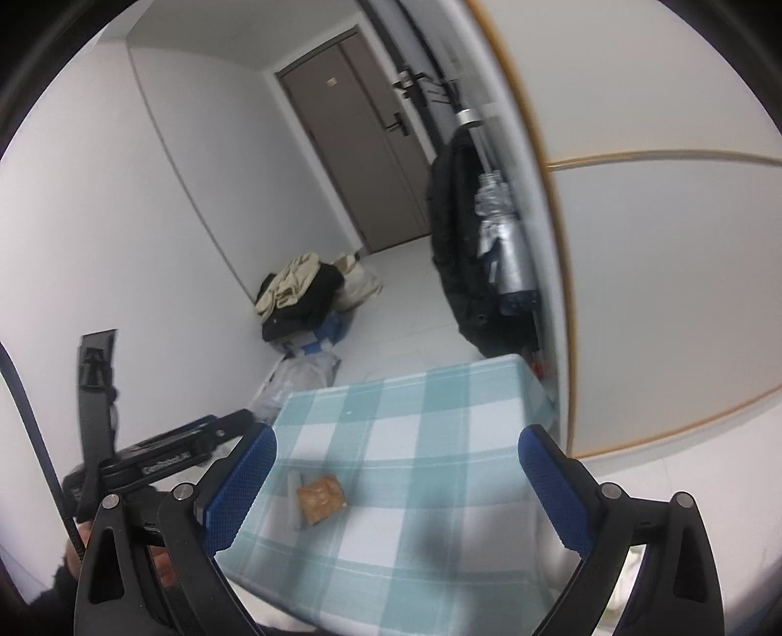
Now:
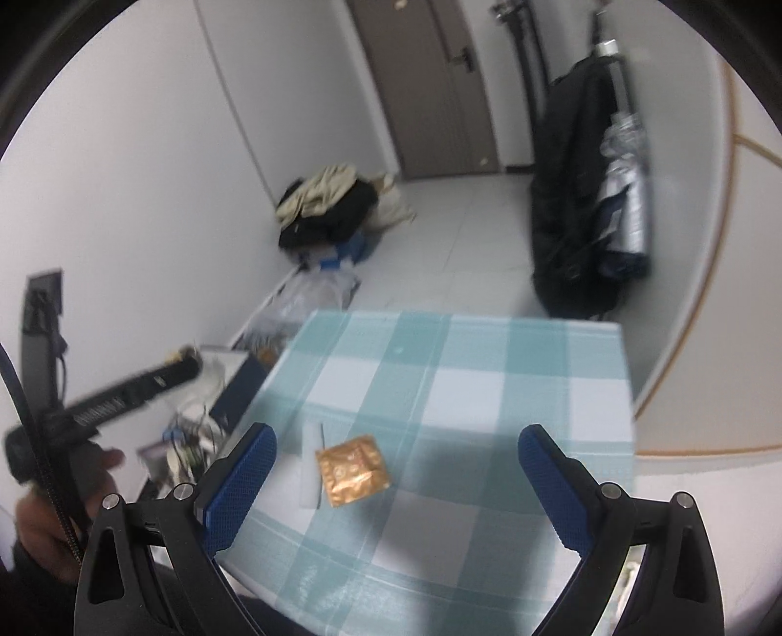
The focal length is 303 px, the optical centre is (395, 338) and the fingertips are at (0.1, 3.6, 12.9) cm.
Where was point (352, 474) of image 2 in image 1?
[321, 501]
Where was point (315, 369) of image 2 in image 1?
[294, 436]
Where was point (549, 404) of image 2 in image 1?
[454, 430]
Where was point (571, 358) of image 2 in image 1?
[471, 391]
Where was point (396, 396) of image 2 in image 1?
[348, 445]
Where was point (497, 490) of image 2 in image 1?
[416, 495]
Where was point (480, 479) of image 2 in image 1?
[405, 490]
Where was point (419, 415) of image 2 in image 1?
[363, 454]
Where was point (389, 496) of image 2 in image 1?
[346, 512]
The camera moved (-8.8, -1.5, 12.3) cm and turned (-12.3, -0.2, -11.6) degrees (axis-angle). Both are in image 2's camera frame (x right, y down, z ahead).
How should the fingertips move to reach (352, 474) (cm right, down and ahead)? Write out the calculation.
In image 1: (321, 501)
Lens distortion: too large to triangulate
Depth by eye ≈ 25.4 cm
Right of the camera ≈ -3.9 cm
Down from the camera ≈ 12.4 cm
From the fingertips = (right, down, depth) - fingertips = (-3.9, 12.4, 25.4) - (0.1, 3.6, 12.9) = (-4.0, 8.8, 12.5) cm
Between the fingers? no
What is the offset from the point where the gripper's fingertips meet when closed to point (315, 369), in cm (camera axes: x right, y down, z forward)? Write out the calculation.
In image 1: (294, 436)
Lens distortion: too large to triangulate
Depth by eye ≈ 37.2 cm
Right of the camera ≈ -10.0 cm
Down from the camera ≈ 3.9 cm
From the fingertips = (right, down, depth) - fingertips = (-10.0, 3.9, 37.2) - (0.1, 3.6, 12.9) = (-10.1, 0.3, 24.3) cm
Between the fingers? no
